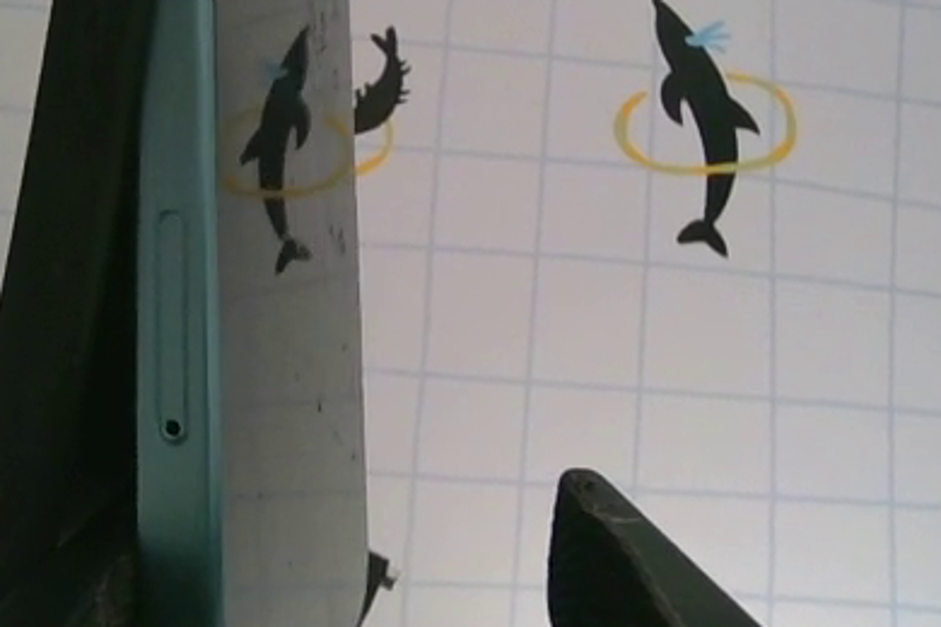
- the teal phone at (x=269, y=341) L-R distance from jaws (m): 0.010 left
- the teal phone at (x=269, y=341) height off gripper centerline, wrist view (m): 0.012 up
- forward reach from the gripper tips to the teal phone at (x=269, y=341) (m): 0.015
